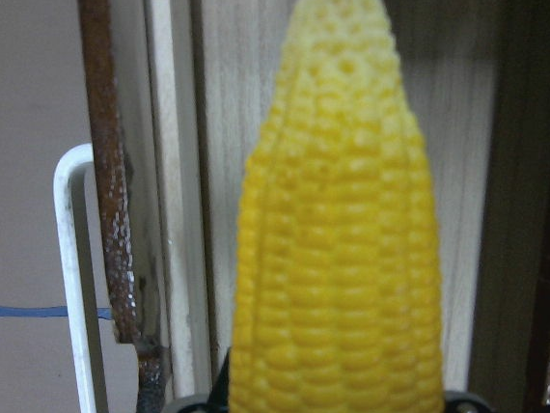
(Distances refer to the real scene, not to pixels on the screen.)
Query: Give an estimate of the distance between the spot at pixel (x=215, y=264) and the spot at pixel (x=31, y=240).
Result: ~22.6 cm
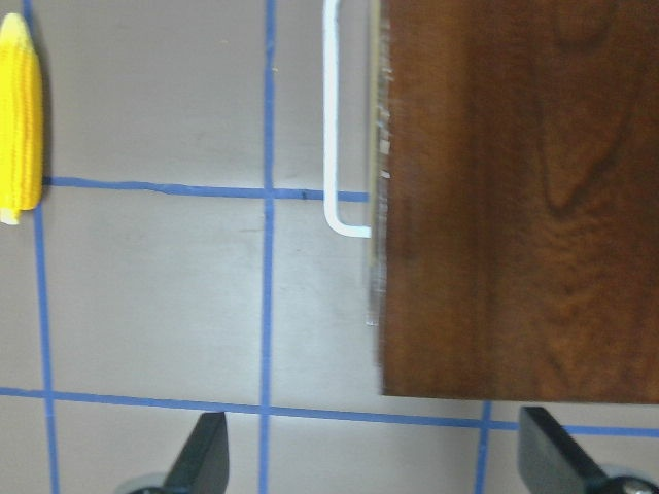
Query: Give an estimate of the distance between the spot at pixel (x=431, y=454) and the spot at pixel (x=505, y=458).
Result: ~8.2 cm
